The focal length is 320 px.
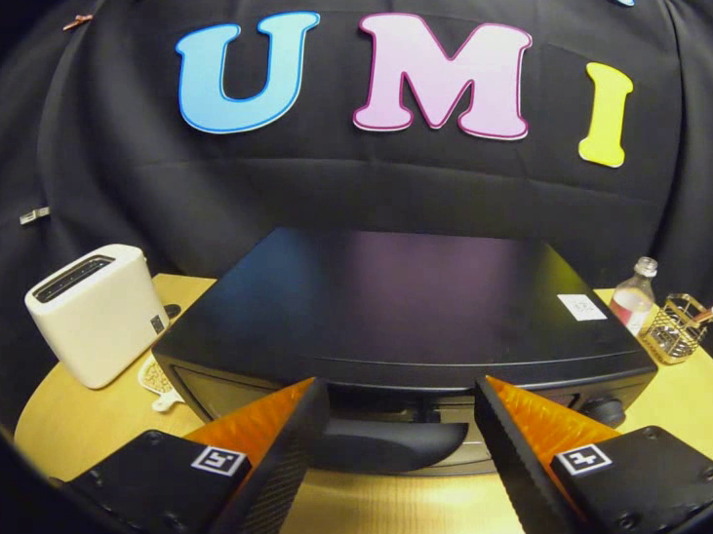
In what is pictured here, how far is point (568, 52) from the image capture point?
0.44m

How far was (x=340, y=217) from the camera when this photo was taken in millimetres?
647

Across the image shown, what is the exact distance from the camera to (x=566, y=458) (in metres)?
0.06

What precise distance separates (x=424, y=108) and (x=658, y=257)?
87.7cm

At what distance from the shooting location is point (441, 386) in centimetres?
13.7

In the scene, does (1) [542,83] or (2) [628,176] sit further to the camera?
(2) [628,176]

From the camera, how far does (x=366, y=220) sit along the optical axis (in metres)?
0.65

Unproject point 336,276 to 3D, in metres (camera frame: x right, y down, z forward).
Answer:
(-0.016, 0.008, 0.242)

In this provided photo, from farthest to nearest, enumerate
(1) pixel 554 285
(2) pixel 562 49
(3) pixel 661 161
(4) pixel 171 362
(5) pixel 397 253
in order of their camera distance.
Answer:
(3) pixel 661 161
(2) pixel 562 49
(5) pixel 397 253
(1) pixel 554 285
(4) pixel 171 362

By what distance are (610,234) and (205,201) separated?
3.286ft

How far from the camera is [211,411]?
0.19 meters

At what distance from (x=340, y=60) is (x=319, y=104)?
0.11m

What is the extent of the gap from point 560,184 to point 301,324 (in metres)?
0.69

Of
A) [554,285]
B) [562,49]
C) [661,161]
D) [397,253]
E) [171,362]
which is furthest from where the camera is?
[661,161]

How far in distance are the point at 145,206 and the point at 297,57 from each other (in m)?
0.50

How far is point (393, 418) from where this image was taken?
0.486 ft

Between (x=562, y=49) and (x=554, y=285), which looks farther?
(x=562, y=49)

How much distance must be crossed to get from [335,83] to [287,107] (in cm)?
10.7

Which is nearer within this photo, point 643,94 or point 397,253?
point 397,253

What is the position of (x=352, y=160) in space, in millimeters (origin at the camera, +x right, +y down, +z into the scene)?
(-12, -238, 593)

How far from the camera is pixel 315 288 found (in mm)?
225

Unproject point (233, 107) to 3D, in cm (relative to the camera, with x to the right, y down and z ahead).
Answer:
(-26.3, -36.3, 53.9)

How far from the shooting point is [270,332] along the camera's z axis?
0.18 metres
